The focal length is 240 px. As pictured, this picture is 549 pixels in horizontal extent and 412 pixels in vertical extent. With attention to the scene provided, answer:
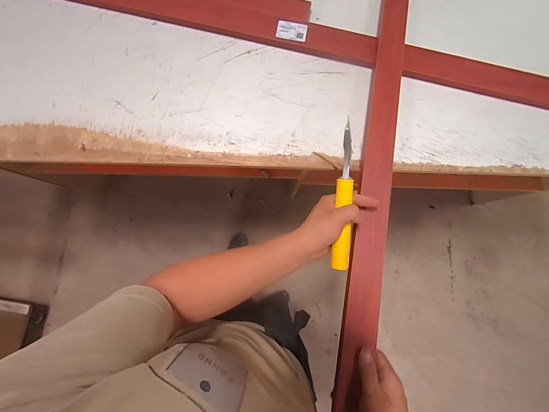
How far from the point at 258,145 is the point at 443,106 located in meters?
0.388

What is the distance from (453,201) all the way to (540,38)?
0.932 metres

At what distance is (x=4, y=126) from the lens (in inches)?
18.25

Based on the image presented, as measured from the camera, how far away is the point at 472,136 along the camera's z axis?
0.486 metres

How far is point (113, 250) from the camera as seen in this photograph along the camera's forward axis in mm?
1263

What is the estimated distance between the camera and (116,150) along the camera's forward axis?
1.504 ft

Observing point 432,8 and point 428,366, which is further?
point 428,366

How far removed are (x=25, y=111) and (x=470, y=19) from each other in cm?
94.1

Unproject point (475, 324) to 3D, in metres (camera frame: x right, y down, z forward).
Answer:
(1.028, 0.606, 1.241)

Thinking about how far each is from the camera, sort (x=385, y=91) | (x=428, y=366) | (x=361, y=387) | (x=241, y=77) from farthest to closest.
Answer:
(x=428, y=366) > (x=241, y=77) > (x=385, y=91) > (x=361, y=387)

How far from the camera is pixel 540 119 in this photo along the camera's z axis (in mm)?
486

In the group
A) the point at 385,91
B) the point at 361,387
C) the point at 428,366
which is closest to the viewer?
the point at 361,387

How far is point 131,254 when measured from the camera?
1283 millimetres

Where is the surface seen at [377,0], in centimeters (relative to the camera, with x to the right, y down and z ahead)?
(22.3, -44.7, 52.6)

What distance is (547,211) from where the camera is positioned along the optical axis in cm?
135.2

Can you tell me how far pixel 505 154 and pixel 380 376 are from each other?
1.573 feet

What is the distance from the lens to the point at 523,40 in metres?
0.529

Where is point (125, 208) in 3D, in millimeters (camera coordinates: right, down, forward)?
(-781, 14, 1272)

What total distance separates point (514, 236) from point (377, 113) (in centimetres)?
143.1

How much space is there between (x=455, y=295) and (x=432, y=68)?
47.02 inches

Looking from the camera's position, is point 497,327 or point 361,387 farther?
point 497,327

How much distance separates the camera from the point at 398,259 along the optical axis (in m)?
1.280

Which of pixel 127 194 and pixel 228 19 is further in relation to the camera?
pixel 127 194
